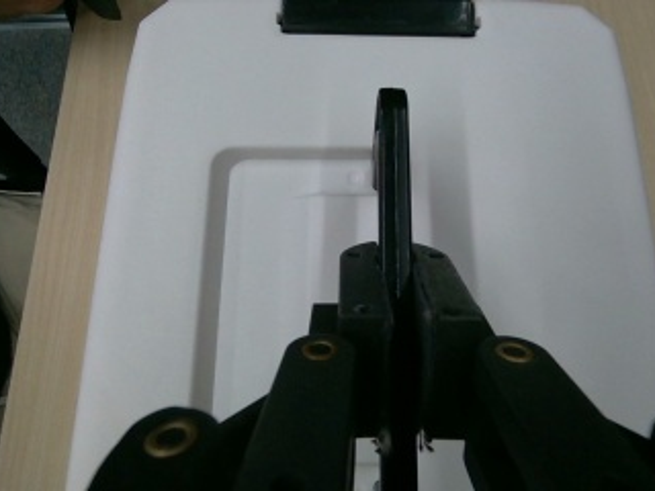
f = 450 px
| pixel <443, 76> depth (from camera) | 151 mm |
| range to pixel <297, 144> | 155 mm |
| distance from pixel <297, 144> to pixel <72, 158> | 279 mm |
| pixel <273, 201> depth value | 155 mm |
